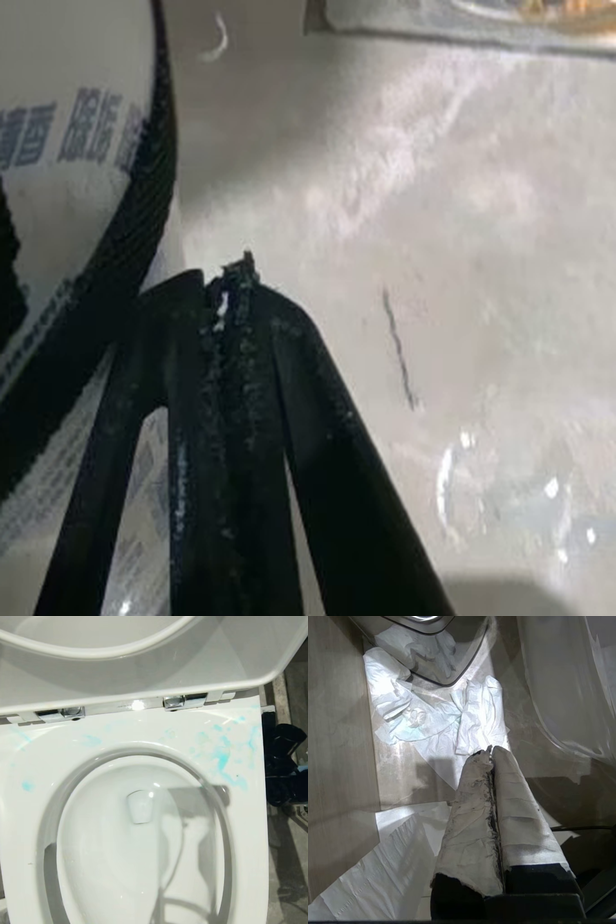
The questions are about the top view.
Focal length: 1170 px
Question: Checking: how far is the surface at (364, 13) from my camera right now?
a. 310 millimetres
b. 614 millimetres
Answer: a

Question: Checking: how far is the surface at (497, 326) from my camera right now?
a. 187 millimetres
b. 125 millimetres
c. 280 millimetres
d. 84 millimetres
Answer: c

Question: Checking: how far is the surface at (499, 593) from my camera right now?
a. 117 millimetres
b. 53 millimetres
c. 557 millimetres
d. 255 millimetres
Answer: d

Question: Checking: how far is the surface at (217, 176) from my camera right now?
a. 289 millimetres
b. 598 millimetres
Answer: a

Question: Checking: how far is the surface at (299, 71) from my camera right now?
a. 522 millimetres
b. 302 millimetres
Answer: b

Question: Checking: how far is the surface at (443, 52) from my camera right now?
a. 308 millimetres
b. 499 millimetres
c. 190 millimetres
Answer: a

